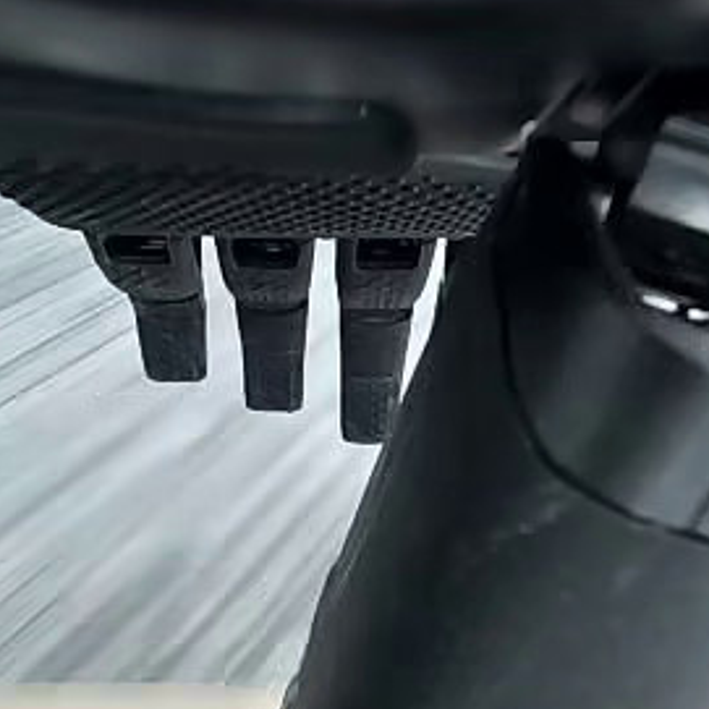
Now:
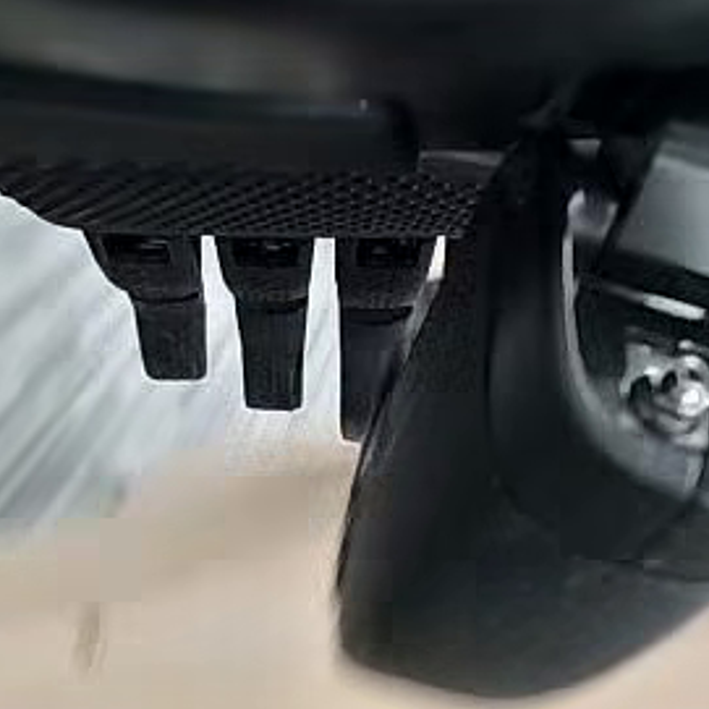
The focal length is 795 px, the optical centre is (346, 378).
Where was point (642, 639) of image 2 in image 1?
on the gripper
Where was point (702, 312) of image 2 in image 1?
moved
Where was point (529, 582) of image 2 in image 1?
on the gripper
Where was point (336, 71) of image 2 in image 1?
on the gripper
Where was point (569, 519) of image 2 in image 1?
on the gripper
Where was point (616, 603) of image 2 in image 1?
on the gripper
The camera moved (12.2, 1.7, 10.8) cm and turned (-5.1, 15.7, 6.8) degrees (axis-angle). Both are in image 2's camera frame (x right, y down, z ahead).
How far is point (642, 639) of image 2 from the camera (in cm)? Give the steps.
In image 1: it moves with the camera, so can't triangulate
Depth by eye ≈ 6.9 cm
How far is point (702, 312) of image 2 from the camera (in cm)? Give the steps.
In image 1: it moved, so can't triangulate
Depth by eye ≈ 6.0 cm
